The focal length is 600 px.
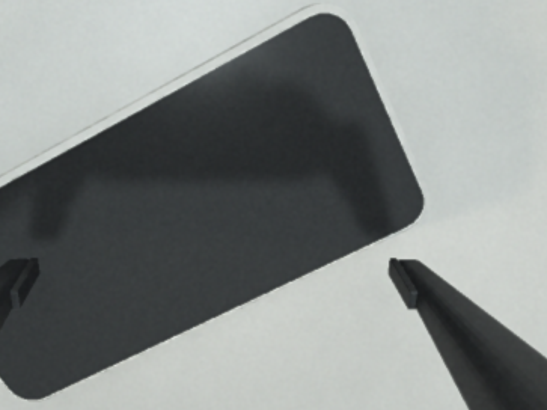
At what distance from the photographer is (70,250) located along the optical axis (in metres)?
0.167

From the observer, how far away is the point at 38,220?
0.162 meters

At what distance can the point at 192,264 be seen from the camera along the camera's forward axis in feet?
0.566

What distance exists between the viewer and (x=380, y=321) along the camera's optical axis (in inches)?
7.72

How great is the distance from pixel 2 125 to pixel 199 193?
0.190 feet

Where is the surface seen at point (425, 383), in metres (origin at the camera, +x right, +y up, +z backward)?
(0.051, -0.060, -0.207)

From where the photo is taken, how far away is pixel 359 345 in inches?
7.82

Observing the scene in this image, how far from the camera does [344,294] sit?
0.191m

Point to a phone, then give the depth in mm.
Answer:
(183, 204), 165 mm

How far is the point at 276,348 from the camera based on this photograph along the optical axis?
0.196 m

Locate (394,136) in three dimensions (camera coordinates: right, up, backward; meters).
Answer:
(0.032, 0.018, -0.165)

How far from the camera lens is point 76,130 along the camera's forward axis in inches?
6.39
